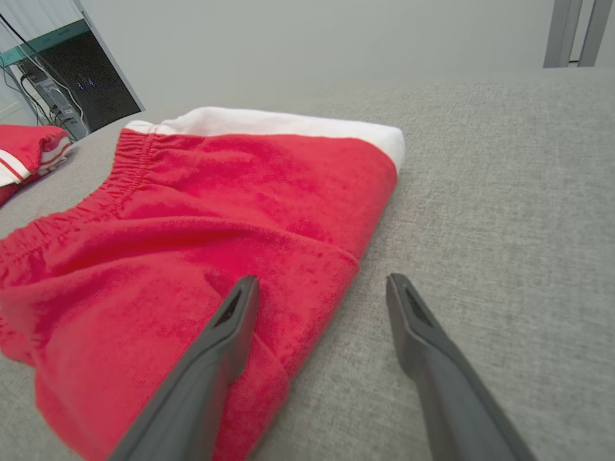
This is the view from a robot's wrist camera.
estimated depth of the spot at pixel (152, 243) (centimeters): 12
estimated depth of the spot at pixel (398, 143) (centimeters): 14
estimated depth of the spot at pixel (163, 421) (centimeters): 6
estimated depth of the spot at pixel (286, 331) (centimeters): 10
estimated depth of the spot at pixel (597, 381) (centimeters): 7
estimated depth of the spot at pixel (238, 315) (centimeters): 9
